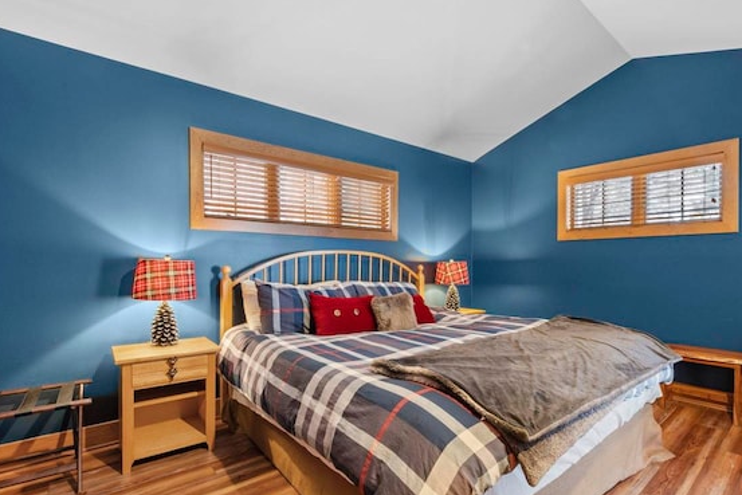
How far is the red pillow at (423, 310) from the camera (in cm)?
304.9
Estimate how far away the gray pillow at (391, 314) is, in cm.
275.2
